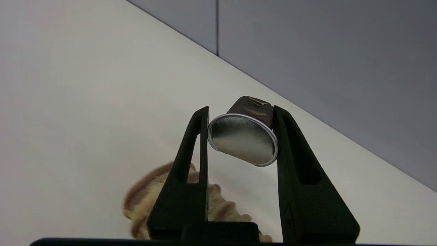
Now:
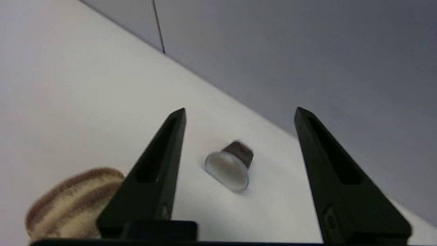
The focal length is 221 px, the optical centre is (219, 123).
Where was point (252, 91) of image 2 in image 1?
[300, 90]
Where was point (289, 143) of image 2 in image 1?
[335, 140]
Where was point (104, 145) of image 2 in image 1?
[166, 139]
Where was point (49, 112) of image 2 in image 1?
[116, 110]
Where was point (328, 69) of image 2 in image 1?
[387, 72]
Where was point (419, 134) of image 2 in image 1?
out of view
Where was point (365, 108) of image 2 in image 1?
[422, 108]
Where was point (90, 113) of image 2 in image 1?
[151, 111]
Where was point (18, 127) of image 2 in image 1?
[93, 122]
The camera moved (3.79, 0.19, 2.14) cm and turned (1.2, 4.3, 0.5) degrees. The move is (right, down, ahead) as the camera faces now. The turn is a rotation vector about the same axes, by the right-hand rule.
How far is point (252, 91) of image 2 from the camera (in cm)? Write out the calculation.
In image 1: (300, 90)
Lens distortion: small
With the camera's turn undone = (300, 90) rotated by (-1.2, -4.3, -0.5) degrees = (281, 95)
Parallax in x = 281 − 252 = 29 px
Pixels from centre = 281 − 219 = 62 px
Depth = (focal length × move right − pixels from centre × move ahead) ÷ parallax = (221 × 3.79 − 62 × 2.14) ÷ 29 = (837.59 − 132.68) ÷ 29 = 704.91 ÷ 29 = 24.3 cm
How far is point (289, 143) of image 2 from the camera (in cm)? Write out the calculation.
In image 1: (335, 140)
Lens distortion: small
With the camera's turn undone = (335, 140) rotated by (-1.2, -4.3, -0.5) degrees = (315, 143)
Parallax in x = 315 − 289 = 26 px
Pixels from centre = 315 − 219 = 96 px
Depth = (focal length × move right − pixels from centre × move ahead) ÷ parallax = (221 × 3.79 − 96 × 2.14) ÷ 26 = (837.59 − 205.44) ÷ 26 = 632.15 ÷ 26 = 24.3 cm
